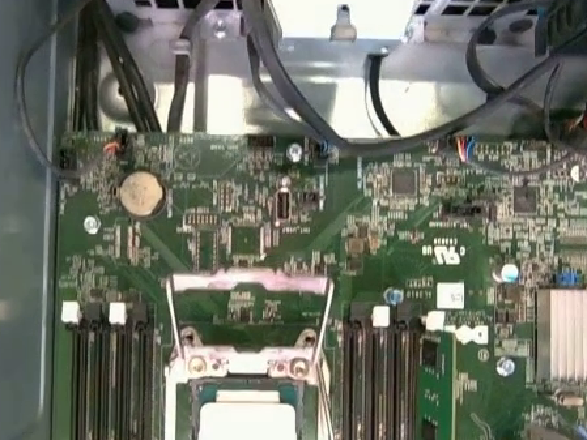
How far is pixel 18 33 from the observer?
0.663ft

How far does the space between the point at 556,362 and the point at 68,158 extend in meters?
0.238

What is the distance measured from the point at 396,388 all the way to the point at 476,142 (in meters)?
0.122

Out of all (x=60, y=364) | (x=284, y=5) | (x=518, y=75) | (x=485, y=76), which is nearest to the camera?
(x=284, y=5)

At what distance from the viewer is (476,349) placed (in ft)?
0.807

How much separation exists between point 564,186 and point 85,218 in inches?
8.93

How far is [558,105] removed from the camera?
0.269 meters

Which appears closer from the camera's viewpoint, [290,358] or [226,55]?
[290,358]

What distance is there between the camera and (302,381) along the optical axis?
0.761 ft

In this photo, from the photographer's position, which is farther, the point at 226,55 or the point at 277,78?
the point at 226,55

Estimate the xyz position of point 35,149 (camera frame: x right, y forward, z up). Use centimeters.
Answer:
(-10.5, 20.5, 2.9)

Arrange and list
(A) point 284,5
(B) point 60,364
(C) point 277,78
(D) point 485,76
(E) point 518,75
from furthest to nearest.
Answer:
(E) point 518,75 → (D) point 485,76 → (B) point 60,364 → (C) point 277,78 → (A) point 284,5

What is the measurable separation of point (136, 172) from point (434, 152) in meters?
0.141

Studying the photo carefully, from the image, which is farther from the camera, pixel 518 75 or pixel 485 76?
pixel 518 75

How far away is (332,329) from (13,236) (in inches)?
5.63

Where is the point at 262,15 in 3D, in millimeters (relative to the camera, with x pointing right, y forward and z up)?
(-11, 182, 70)

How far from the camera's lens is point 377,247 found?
247mm

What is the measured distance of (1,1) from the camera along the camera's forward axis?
18.9cm

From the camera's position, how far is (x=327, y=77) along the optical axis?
270mm

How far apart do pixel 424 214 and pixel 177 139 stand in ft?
0.399

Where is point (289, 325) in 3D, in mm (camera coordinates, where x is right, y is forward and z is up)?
(-2, 239, -49)

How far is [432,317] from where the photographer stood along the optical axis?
0.225m

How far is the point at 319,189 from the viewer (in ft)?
0.813
